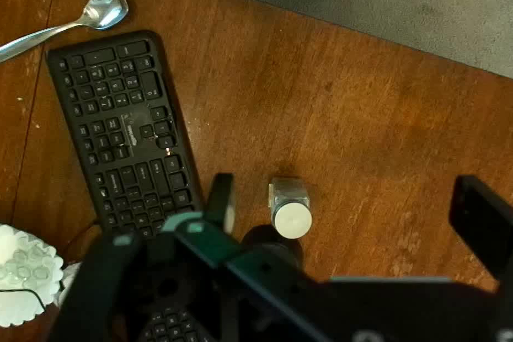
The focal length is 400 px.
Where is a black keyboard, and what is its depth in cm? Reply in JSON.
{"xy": [129, 121], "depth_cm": 51.0}
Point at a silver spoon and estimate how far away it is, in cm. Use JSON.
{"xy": [105, 11], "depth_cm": 48.4}
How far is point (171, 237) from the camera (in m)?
0.11
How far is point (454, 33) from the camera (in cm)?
128.9
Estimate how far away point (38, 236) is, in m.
0.56
